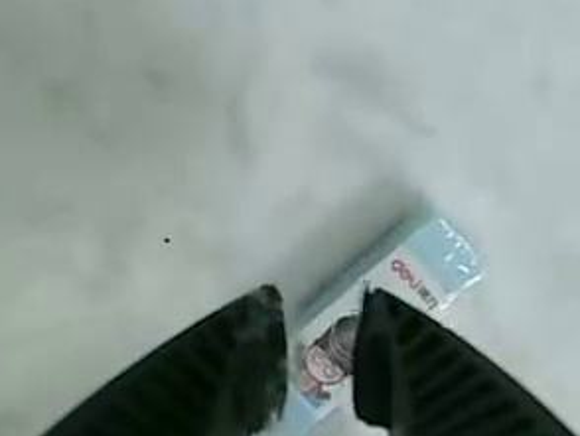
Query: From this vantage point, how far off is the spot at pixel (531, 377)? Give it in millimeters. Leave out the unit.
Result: 195
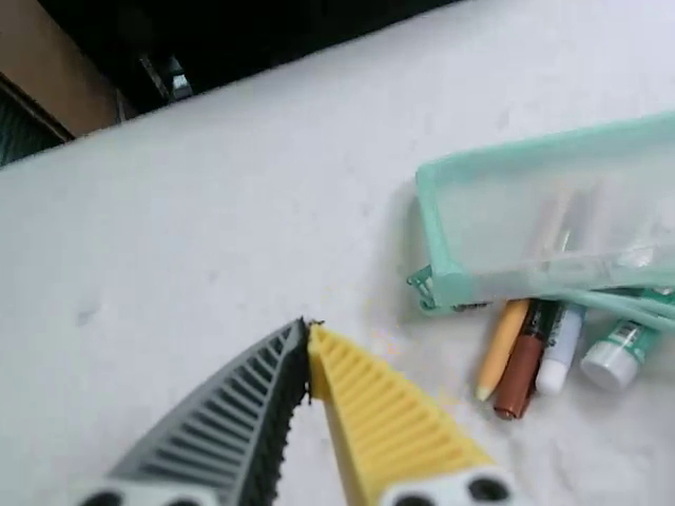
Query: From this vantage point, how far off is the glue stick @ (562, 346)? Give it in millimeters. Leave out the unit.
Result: 205
